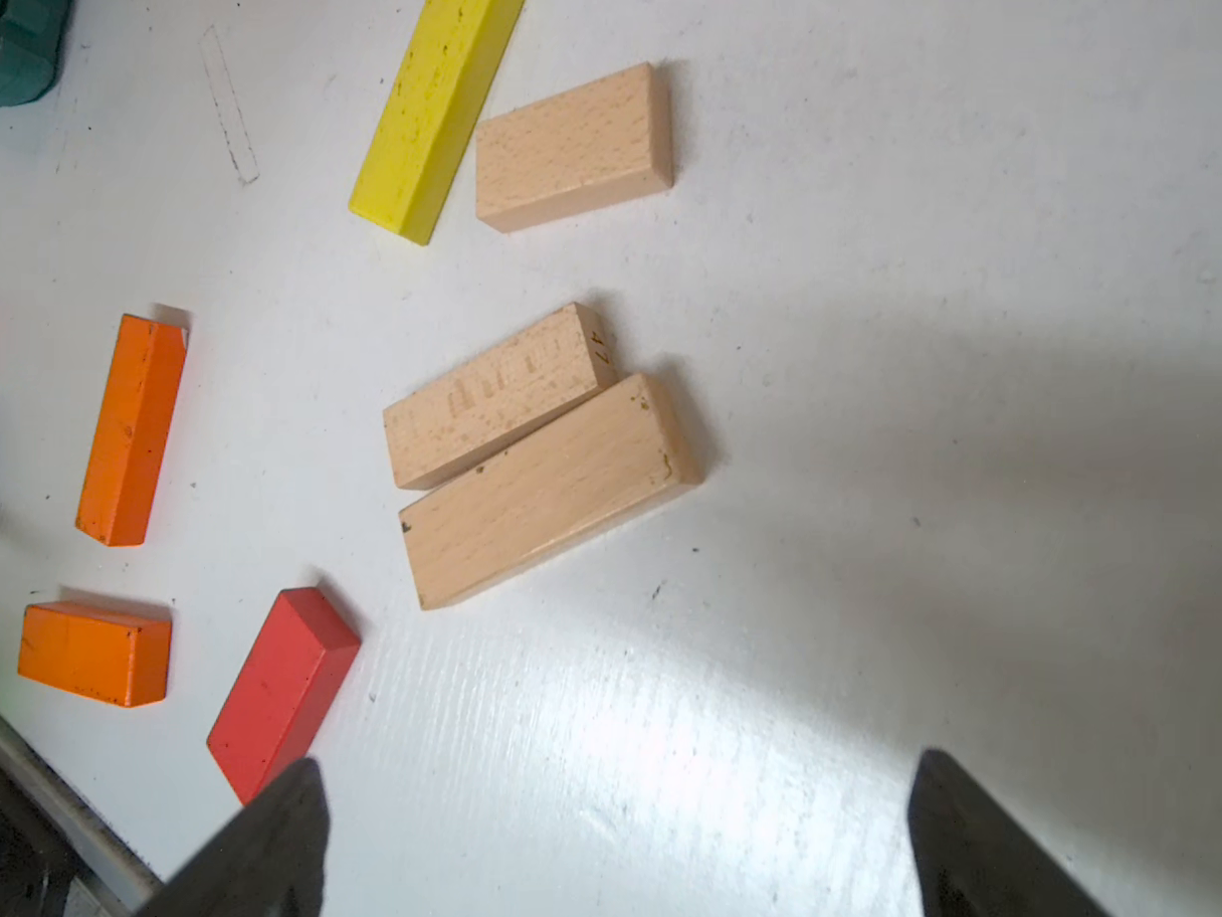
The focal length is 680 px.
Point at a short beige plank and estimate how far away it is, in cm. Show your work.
Position in the image: (608, 462)
Edges: (516, 445), (568, 546)
Span in the image = √((568 − 516)² + (546 − 445)²) = 114 px
Actual span ≈ 3.0 cm
Depth = focal length × actual span ÷ span in the image = 680 × 3.0 ÷ 114 = 17.9 cm
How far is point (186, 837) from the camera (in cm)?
25.1
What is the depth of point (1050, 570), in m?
0.141
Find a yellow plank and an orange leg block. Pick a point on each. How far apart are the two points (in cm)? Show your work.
Yellow plank: pixel (467, 17), depth ≈ 22.0 cm
Orange leg block: pixel (98, 655), depth ≈ 27.0 cm
Gap across the image ≈ 26.2 cm
Depth gap = 27.0 − 22.0 = 5.0 cm
Straight-line distance = √(gap across the image² + depth gap²) = √(26.2² + 5.0²) = 26.7 cm
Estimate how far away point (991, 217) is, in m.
0.153
